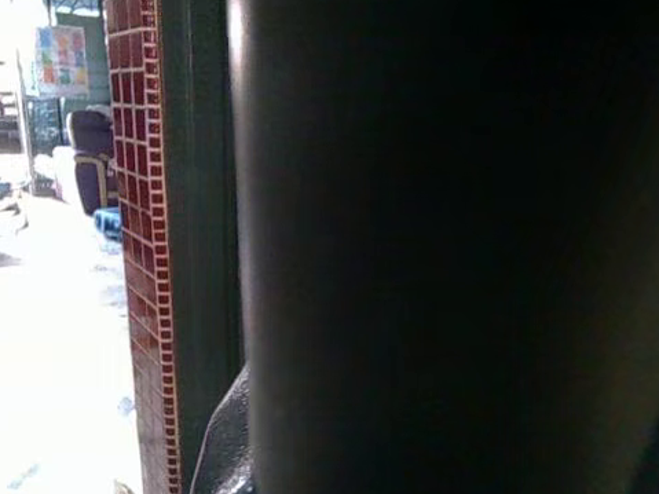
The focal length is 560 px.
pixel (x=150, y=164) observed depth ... 77 centimeters
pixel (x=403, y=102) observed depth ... 6 centimeters
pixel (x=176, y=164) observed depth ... 78 centimeters
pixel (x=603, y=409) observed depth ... 6 centimeters
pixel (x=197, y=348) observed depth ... 88 centimeters
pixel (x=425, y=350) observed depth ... 6 centimeters
